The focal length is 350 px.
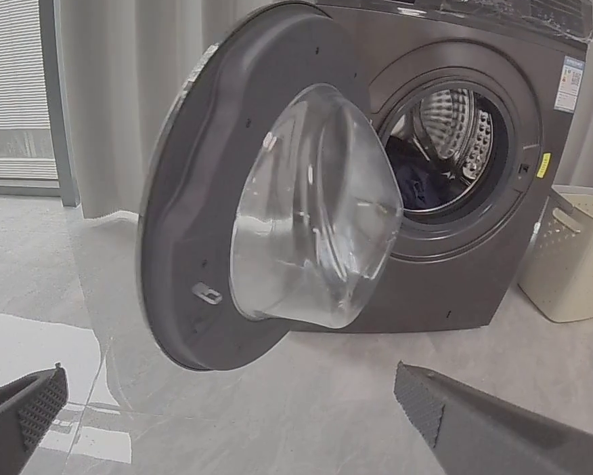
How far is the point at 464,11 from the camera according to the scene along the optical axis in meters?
0.51

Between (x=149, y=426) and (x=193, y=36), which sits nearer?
(x=149, y=426)

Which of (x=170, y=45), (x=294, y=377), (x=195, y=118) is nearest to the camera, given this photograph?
(x=195, y=118)

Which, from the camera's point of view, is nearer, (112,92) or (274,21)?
(274,21)

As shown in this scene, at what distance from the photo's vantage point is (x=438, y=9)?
19.75 inches

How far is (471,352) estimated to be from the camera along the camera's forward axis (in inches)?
34.65

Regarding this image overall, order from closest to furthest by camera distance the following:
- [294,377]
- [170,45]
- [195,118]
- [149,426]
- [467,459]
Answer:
[467,459] < [195,118] < [149,426] < [294,377] < [170,45]

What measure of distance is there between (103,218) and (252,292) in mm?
1085

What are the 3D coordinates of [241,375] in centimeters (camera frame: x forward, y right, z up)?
(74.2, -11.2, -30.2)

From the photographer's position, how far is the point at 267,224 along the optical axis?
319mm

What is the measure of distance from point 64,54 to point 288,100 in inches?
37.28

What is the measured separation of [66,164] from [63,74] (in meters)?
0.36

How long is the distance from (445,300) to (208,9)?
100.6cm

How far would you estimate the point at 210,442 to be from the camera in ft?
1.95

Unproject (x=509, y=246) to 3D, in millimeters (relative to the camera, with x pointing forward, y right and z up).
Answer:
(794, 506, -32)

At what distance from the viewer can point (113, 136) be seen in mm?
1042

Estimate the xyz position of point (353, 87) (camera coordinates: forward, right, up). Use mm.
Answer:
(439, 79, 194)

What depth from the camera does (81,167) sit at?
102.5 cm

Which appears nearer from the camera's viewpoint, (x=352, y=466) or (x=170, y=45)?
(x=352, y=466)

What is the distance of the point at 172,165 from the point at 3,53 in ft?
4.64

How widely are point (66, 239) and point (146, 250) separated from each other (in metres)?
1.04

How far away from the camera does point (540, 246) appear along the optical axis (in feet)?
3.38

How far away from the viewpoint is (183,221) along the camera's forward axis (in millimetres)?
249
